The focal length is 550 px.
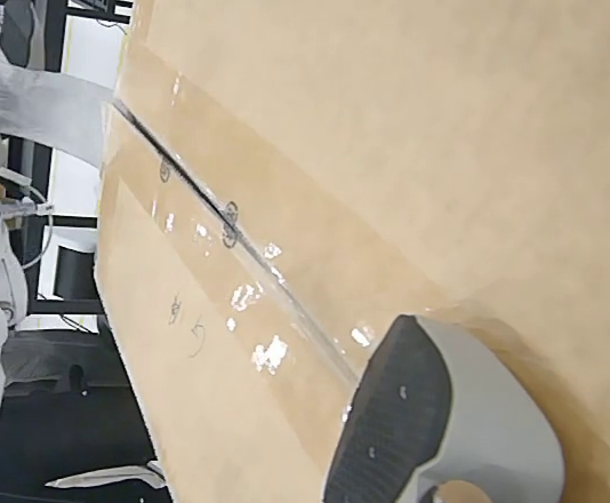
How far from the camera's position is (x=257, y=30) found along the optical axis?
170 millimetres

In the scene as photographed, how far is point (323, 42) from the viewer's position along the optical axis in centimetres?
14.4

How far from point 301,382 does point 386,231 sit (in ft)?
0.162

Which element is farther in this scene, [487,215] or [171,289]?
[171,289]

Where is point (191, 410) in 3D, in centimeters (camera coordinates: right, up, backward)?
(-4.4, -6.4, -21.0)

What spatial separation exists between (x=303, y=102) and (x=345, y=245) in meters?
0.041

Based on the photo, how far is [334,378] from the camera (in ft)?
0.459

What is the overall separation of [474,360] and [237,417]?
0.330 ft

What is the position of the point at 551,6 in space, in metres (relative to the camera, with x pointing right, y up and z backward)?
(0.037, 0.037, -0.097)

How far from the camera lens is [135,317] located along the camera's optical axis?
0.273m

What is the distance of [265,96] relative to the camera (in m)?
0.165

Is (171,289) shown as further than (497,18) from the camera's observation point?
Yes

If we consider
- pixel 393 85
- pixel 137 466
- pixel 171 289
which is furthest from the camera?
pixel 137 466

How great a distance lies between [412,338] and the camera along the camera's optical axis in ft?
0.322

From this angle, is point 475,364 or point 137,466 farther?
point 137,466

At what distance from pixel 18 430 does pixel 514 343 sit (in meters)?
0.903

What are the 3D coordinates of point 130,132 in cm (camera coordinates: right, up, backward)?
(-9.0, 6.1, -28.2)

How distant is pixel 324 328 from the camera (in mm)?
142

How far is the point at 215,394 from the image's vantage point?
185 mm

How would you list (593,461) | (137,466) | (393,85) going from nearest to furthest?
(593,461) → (393,85) → (137,466)

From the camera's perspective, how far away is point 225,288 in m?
0.183

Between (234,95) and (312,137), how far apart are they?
0.147 ft

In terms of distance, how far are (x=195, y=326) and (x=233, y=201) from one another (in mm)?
50
